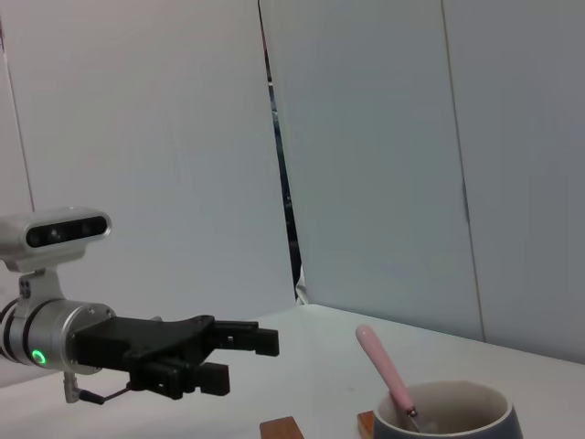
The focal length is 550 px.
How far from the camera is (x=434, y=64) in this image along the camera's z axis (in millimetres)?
699

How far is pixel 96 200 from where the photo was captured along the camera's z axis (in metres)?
0.88

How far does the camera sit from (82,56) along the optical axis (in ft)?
2.86

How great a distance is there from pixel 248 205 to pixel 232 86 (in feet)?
0.71

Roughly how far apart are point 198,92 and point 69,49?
21.1cm

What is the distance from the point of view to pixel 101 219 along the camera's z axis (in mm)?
482

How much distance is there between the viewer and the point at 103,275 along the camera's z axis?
34.85 inches

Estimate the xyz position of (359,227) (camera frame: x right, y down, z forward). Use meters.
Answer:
(0.099, 0.010, 0.896)

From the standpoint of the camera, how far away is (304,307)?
1.05 meters

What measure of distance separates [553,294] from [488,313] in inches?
3.96

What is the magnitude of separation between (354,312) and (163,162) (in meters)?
0.41

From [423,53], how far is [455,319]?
35.0cm

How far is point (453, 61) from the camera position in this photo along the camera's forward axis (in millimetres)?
671

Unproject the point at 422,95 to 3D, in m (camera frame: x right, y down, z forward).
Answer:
(0.162, -0.163, 0.725)

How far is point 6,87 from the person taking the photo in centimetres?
82.2

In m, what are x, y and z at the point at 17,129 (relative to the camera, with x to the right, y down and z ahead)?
(-0.415, -0.135, 0.826)

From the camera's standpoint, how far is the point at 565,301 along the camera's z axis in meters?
0.59

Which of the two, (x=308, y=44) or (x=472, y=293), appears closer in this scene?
(x=472, y=293)

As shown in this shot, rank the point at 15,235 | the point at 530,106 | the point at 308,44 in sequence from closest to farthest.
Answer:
the point at 15,235 < the point at 530,106 < the point at 308,44

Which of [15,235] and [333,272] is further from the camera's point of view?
[333,272]

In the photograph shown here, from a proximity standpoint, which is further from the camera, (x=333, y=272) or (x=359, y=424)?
(x=333, y=272)

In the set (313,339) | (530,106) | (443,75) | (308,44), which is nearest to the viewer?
(530,106)

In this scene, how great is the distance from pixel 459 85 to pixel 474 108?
1.43 inches
